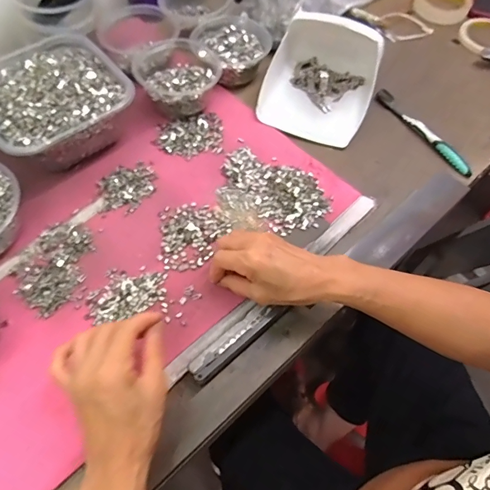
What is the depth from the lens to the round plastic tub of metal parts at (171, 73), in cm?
58.0
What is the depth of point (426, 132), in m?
0.581
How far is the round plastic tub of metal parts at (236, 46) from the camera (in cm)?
62.6
